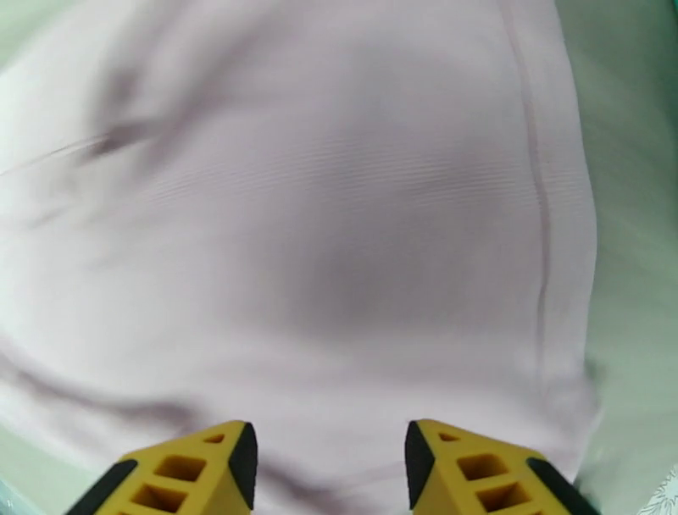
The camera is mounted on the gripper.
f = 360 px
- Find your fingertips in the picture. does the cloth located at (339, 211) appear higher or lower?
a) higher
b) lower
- a) higher
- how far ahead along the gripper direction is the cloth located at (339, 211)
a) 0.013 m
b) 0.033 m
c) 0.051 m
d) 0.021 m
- c) 0.051 m
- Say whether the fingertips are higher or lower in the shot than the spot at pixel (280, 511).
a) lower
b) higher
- b) higher
